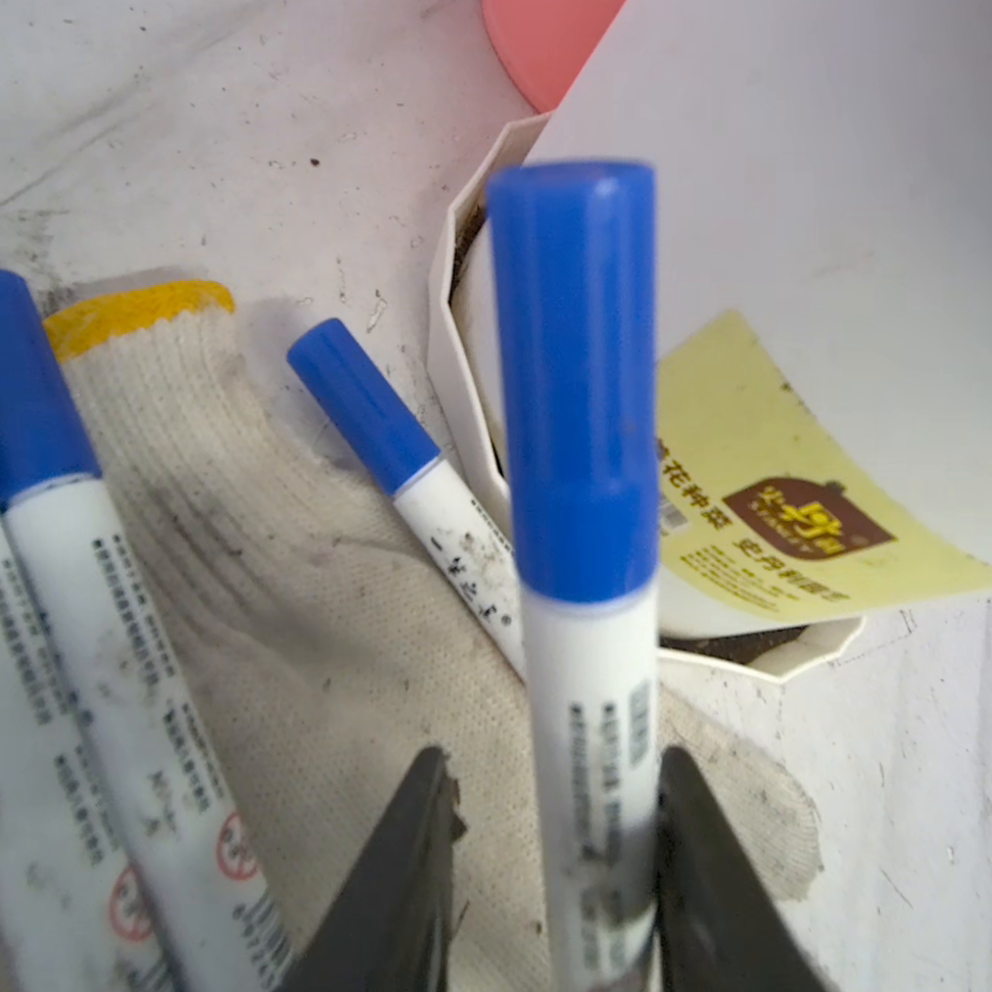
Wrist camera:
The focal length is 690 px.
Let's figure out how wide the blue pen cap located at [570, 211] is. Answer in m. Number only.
0.012

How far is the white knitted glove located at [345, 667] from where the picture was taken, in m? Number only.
0.128

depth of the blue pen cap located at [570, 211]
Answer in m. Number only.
0.049

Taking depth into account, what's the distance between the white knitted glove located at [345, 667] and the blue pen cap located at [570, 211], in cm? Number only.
10.7

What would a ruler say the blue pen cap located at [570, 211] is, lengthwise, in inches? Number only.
1.3

